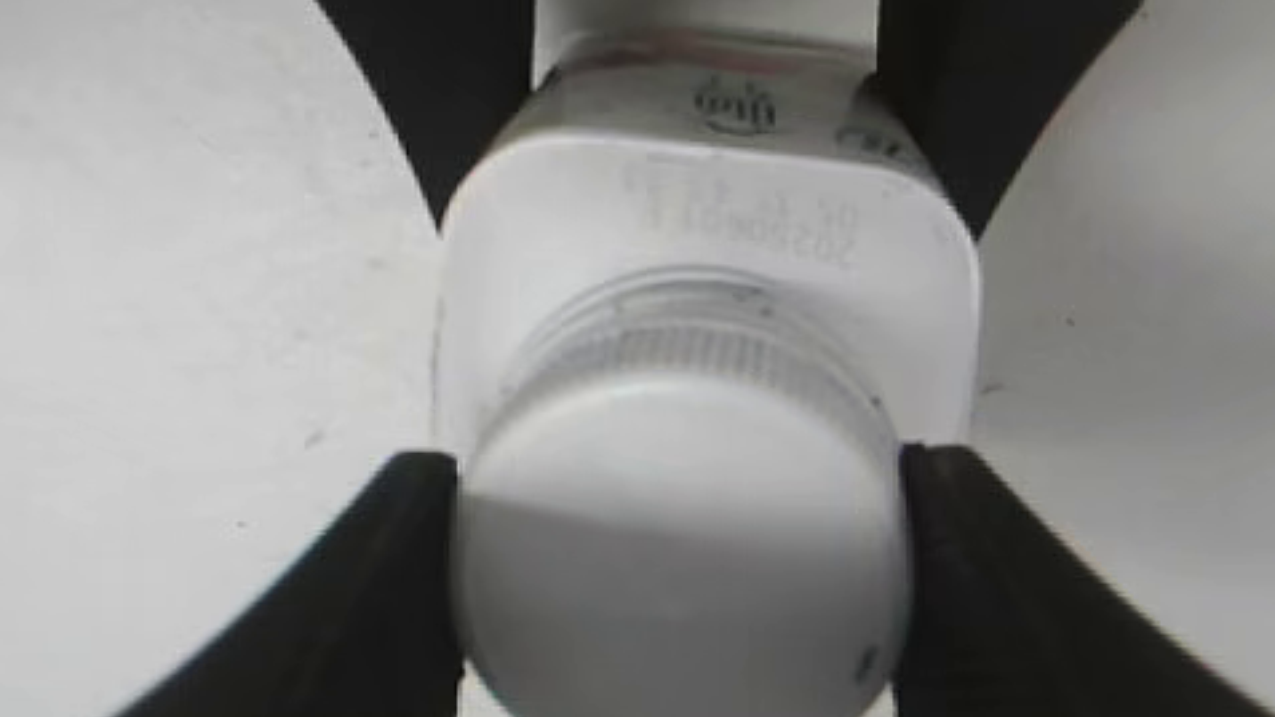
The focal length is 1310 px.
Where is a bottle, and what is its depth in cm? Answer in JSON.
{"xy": [717, 207], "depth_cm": 13.2}
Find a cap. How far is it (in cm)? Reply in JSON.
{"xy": [677, 581], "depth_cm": 10.8}
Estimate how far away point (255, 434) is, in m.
0.237
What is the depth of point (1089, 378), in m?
0.237
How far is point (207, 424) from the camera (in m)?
0.237
